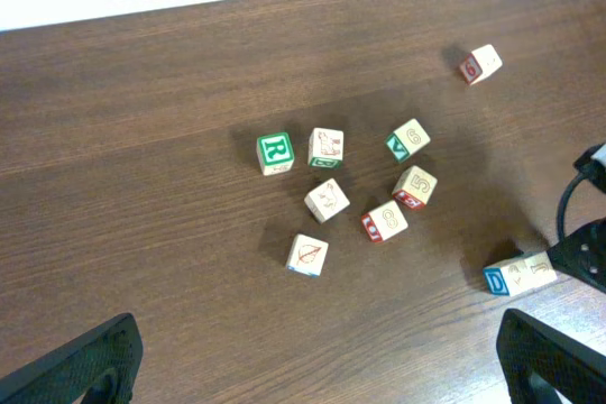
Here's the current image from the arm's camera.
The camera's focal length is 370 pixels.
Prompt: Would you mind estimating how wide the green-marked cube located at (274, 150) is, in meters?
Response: around 0.032m

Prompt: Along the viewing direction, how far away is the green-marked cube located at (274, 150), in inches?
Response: around 13.7in

